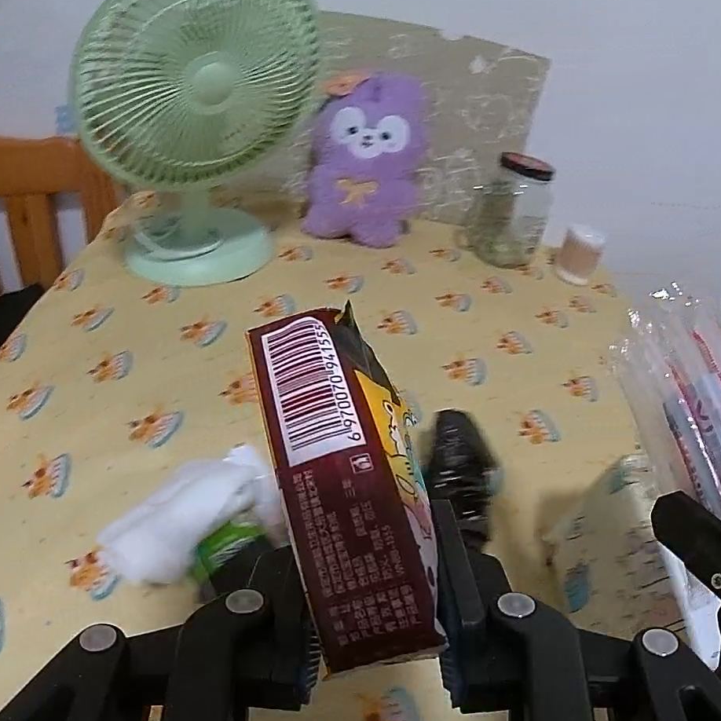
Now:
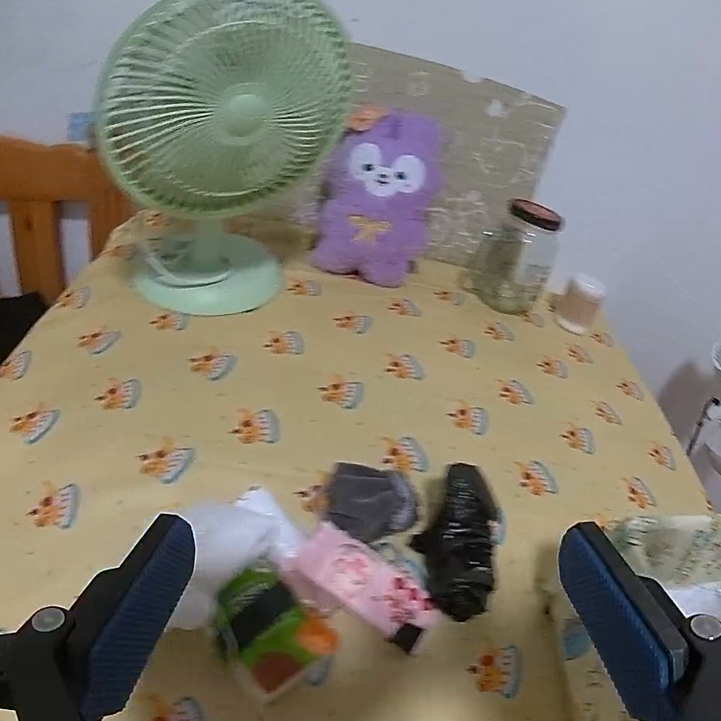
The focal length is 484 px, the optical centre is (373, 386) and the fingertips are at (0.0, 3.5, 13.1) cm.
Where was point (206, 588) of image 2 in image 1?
[181, 543]
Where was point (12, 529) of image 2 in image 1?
[8, 502]
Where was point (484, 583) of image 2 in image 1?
[479, 532]
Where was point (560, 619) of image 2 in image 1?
[562, 570]
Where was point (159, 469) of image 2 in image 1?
[148, 434]
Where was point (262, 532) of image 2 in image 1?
[240, 485]
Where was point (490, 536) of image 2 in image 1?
[485, 485]
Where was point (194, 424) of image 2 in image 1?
[184, 389]
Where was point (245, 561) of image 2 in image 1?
[223, 516]
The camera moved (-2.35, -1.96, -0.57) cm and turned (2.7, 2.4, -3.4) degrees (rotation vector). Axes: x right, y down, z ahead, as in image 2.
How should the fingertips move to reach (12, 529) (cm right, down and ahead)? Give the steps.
Match in image 1: (8, 502)
Lens distortion: too large to triangulate
Depth ~ 23.6 cm
Right of the camera ~ -23.1 cm
Down from the camera ~ 9.2 cm
Offset = (right, down, depth) - fingertips = (-23.1, 9.2, 23.6) - (0.0, 3.5, 13.1) = (-23.1, 5.7, 10.5) cm
If I closed now, would that point be between the fingertips? no
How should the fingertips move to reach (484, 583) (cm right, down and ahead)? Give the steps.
Match in image 1: (479, 532)
Lens distortion: too large to triangulate
Depth ~ 27.3 cm
Right of the camera ~ 6.8 cm
Down from the camera ~ 12.0 cm
Offset = (right, down, depth) - fingertips = (6.8, 12.0, 27.3) - (0.0, 3.5, 13.1) = (6.8, 8.5, 14.2) cm
If I closed now, would that point be between the fingertips? no
